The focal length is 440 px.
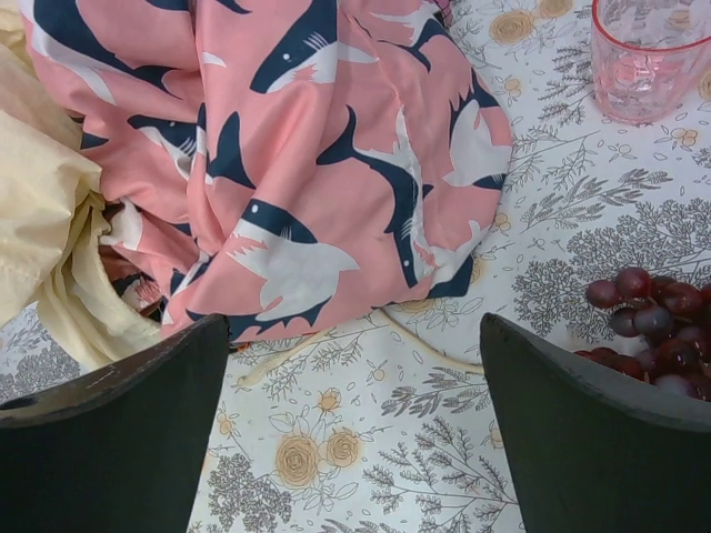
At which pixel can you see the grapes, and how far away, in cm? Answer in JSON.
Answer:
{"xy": [654, 321], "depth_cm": 26.3}

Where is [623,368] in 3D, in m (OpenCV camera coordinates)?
(0.151, 0.055, 0.246)

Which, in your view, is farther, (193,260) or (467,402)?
(467,402)

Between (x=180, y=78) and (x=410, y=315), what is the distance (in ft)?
0.78

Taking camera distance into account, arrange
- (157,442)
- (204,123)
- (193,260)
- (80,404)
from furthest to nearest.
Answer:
(193,260), (204,123), (157,442), (80,404)

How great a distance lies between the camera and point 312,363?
37.5 cm

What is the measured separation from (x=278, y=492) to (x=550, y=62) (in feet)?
1.42

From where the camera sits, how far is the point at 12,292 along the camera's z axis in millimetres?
252

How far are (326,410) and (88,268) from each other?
0.673ft

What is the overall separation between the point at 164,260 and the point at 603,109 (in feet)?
1.15

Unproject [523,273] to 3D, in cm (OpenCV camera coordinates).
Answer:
(12.6, 0.2, 33.4)

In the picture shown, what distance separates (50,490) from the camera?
0.06 meters

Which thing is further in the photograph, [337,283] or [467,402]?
[467,402]

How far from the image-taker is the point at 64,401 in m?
0.08

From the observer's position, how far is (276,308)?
0.29 meters

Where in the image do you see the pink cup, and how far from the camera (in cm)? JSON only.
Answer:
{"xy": [650, 54], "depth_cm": 27.0}

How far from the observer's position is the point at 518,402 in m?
0.12

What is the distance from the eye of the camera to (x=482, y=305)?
0.34m

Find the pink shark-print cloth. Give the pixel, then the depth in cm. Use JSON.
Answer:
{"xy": [321, 168], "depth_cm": 27.1}

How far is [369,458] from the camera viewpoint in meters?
0.33
